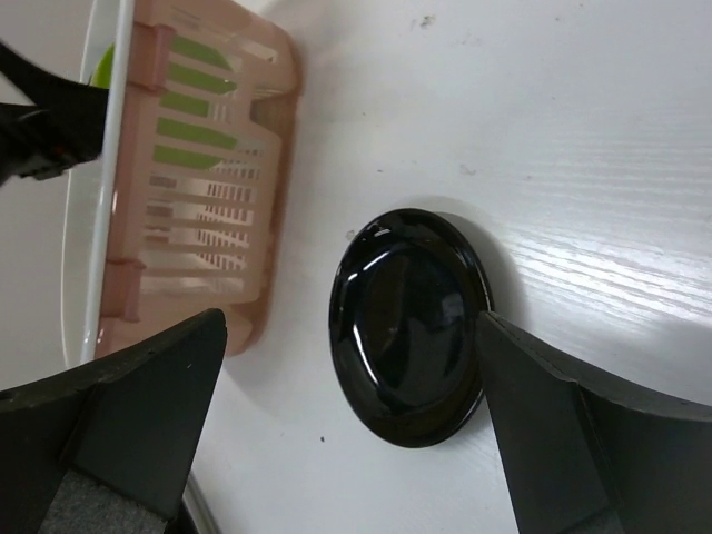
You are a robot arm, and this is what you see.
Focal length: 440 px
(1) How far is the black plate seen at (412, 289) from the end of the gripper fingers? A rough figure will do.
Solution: 14 centimeters.
